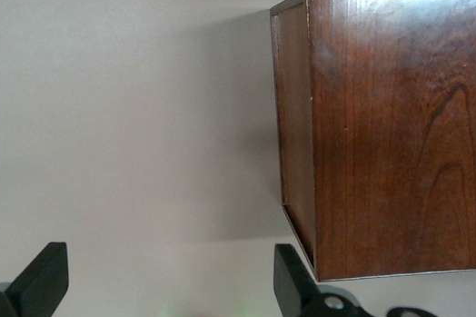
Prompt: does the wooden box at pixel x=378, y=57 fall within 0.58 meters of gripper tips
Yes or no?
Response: yes

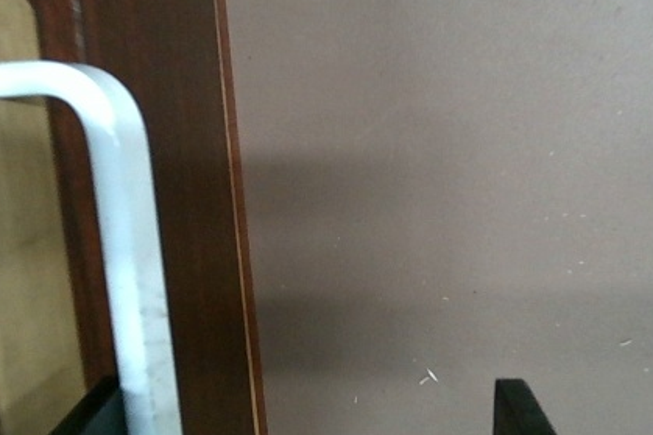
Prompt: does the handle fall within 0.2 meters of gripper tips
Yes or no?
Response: yes

